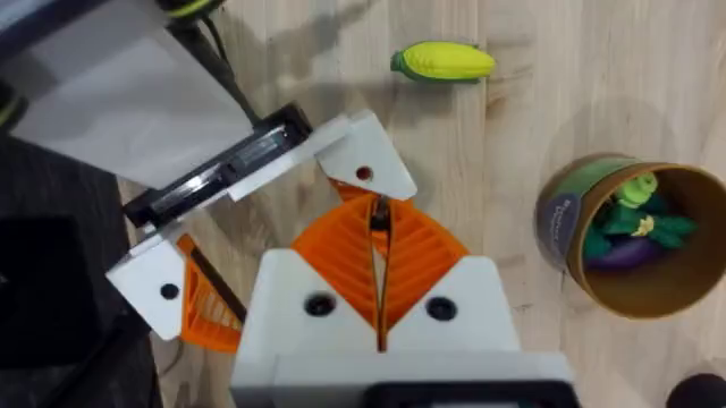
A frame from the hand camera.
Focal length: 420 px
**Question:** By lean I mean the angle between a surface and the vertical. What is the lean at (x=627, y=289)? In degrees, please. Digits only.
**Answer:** 8

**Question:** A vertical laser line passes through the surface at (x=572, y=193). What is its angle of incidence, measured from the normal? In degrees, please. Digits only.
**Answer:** 83

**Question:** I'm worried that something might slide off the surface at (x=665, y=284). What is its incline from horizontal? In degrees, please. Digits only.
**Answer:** 88

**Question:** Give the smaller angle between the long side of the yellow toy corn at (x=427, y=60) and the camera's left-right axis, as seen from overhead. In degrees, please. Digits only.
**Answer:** 2

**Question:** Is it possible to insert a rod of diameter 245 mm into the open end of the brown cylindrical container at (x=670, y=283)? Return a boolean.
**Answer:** false

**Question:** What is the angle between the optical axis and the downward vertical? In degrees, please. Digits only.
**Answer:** 15

